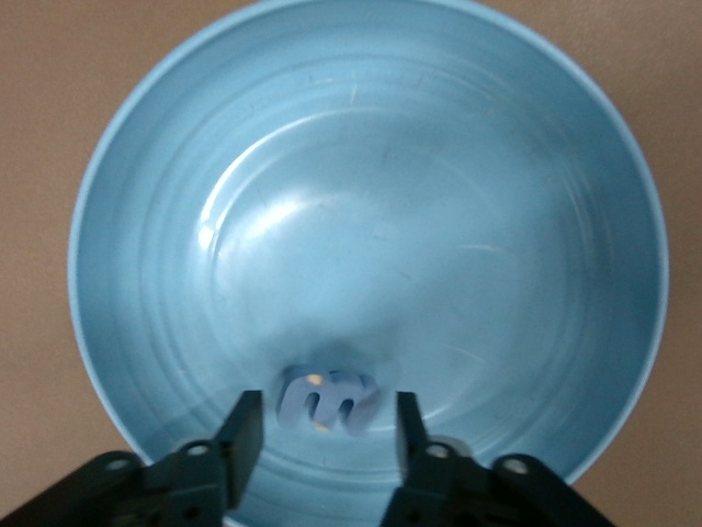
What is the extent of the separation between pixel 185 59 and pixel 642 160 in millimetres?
140

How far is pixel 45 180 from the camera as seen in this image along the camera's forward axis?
0.532 ft

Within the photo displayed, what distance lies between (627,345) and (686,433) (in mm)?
69

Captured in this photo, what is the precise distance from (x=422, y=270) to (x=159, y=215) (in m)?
0.099

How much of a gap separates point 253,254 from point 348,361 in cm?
5.5

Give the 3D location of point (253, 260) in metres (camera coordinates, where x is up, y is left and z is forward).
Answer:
(0.003, 0.038, 0.161)

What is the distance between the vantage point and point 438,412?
0.562 ft

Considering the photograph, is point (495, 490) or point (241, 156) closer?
point (495, 490)

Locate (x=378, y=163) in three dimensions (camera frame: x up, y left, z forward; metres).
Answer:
(0.037, -0.009, 0.151)

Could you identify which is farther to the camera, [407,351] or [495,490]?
[407,351]

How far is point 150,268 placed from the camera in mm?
158

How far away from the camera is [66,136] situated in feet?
0.518

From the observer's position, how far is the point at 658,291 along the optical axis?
0.136 meters

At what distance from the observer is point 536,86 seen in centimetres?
13.1

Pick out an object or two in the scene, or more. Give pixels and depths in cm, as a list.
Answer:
- blue plate (494, 219): 15.3 cm
- pale letter (325, 399): 16.7 cm

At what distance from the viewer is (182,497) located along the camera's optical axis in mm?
89

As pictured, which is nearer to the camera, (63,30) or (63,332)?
(63,30)

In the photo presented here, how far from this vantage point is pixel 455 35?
0.128 m
